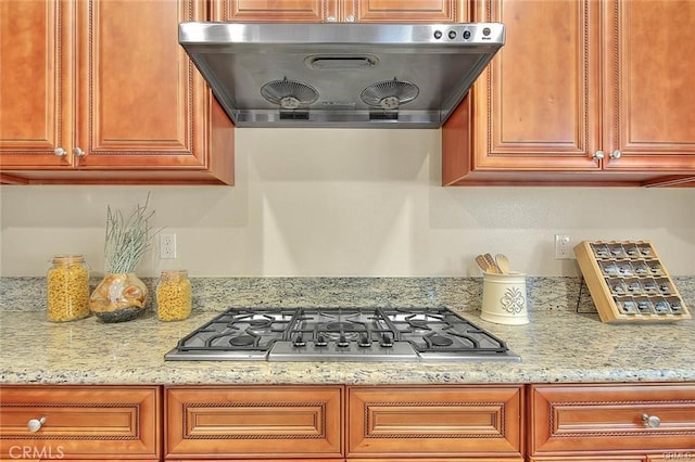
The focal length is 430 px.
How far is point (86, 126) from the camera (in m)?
1.132
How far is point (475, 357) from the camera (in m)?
0.942
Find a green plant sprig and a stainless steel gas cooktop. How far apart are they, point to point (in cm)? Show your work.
Green plant sprig: pixel (127, 238), depth ≈ 130.2 cm
Stainless steel gas cooktop: pixel (340, 337), depth ≈ 102.6 cm
Offset across the image ≈ 69.3 cm
Depth offset = 130.2 - 102.6 = 27.6 cm
Total distance = sqrt(offset across the image^2 + depth offset^2) = sqrt(69.3^2 + 27.6^2) = 74.6 cm
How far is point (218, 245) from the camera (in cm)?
140.1
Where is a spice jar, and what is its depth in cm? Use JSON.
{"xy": [67, 289], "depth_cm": 125.1}
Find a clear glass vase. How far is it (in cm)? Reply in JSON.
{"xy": [118, 297], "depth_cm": 122.0}
